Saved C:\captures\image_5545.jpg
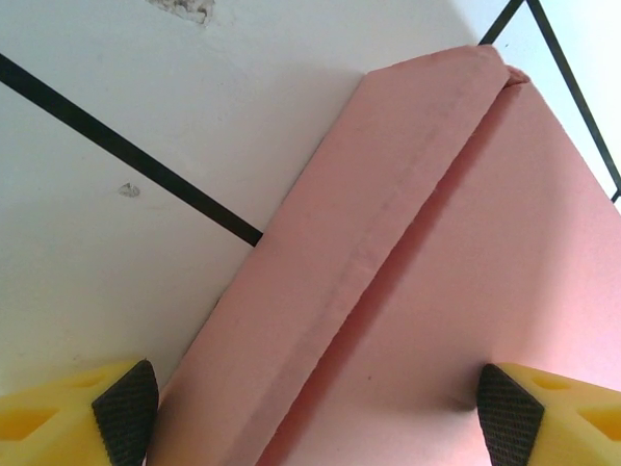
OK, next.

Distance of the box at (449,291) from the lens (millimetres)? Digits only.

79

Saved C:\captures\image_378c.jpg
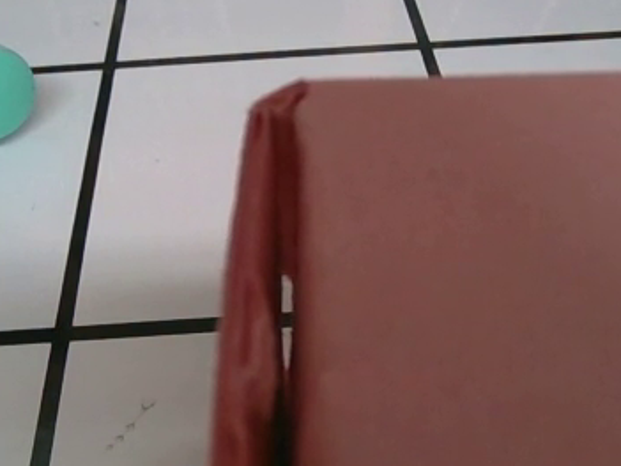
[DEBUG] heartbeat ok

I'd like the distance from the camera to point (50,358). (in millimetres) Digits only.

148

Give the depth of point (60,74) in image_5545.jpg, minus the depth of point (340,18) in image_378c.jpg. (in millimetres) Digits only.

-161

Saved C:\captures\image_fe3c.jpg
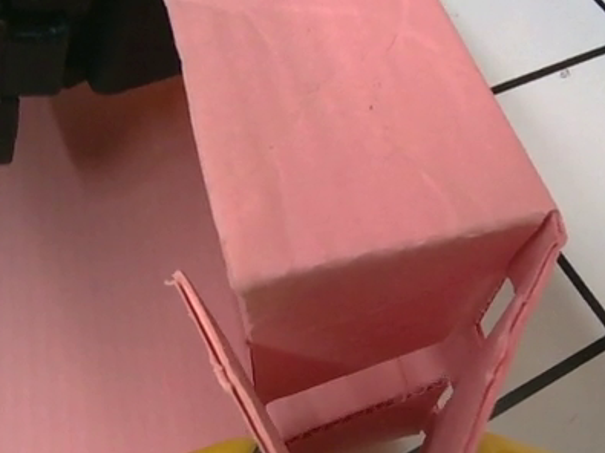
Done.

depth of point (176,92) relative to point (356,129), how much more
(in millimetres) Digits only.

142

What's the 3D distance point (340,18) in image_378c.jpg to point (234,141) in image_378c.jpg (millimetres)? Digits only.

68

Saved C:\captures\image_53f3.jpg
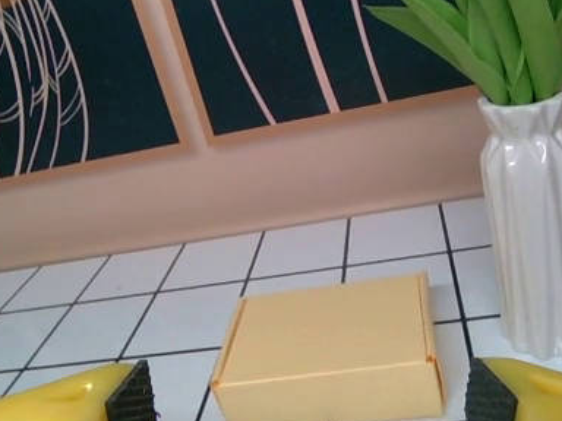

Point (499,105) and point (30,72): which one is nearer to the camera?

point (499,105)

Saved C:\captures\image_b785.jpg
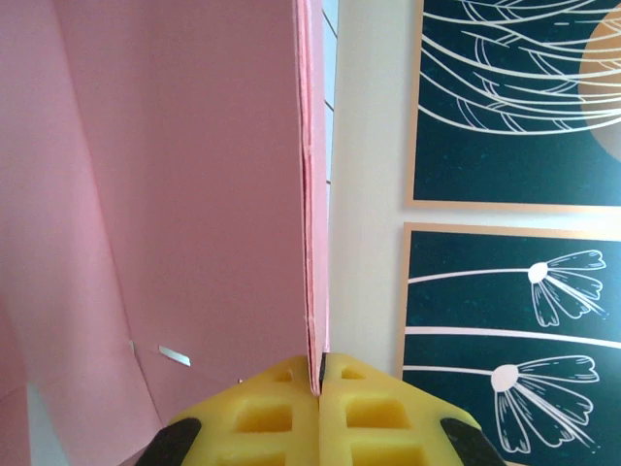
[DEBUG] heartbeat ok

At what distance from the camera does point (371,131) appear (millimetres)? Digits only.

554

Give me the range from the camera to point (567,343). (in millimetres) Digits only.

493

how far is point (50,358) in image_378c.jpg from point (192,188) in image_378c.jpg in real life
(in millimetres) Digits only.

57

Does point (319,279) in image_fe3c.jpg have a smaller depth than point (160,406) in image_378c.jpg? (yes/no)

yes

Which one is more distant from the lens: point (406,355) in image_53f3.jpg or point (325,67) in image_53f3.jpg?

point (325,67) in image_53f3.jpg

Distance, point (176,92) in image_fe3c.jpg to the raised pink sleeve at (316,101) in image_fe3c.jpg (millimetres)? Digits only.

150

